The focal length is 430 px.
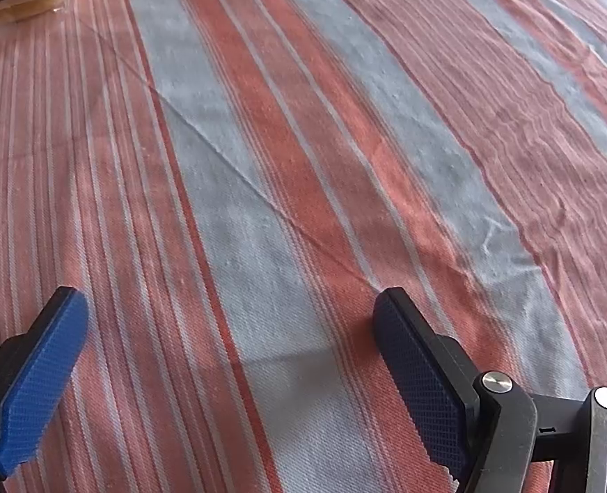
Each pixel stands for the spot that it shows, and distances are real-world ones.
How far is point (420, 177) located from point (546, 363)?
0.262ft

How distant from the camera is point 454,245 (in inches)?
5.46

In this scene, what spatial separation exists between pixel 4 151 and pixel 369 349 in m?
0.15

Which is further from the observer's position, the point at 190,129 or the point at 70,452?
the point at 190,129

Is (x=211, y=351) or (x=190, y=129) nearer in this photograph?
(x=211, y=351)

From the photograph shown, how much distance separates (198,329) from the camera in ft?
0.38

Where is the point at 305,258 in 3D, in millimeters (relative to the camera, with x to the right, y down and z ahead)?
(1, 4, 130)

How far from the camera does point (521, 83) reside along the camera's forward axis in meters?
0.18

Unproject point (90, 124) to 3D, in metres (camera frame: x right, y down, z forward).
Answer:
(-0.079, -0.045, 0.142)

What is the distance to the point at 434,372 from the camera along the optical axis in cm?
8.5

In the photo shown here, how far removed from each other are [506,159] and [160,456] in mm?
160

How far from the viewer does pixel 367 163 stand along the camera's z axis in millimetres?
148

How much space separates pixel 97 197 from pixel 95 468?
8.6 cm

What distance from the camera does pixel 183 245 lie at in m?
0.13

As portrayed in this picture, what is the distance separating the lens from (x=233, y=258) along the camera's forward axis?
0.417 ft

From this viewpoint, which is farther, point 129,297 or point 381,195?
point 381,195

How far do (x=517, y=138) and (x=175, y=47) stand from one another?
0.15 metres

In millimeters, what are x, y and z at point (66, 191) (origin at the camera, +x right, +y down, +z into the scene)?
(-79, -17, 128)

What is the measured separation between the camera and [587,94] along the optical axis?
192mm

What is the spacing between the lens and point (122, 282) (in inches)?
4.66

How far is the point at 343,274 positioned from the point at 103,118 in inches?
4.11

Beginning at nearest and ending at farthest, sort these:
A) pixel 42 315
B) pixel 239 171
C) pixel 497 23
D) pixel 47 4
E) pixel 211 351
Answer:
pixel 42 315
pixel 211 351
pixel 239 171
pixel 47 4
pixel 497 23

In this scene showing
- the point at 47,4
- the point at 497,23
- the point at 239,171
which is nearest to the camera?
the point at 239,171
